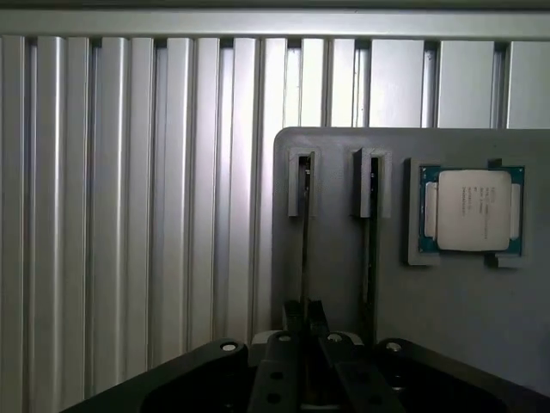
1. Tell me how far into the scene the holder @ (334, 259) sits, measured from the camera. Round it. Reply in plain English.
0.19 m.
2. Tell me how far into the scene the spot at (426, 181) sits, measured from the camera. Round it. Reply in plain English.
0.18 m.
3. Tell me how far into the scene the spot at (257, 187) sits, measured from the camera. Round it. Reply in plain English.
0.20 m.
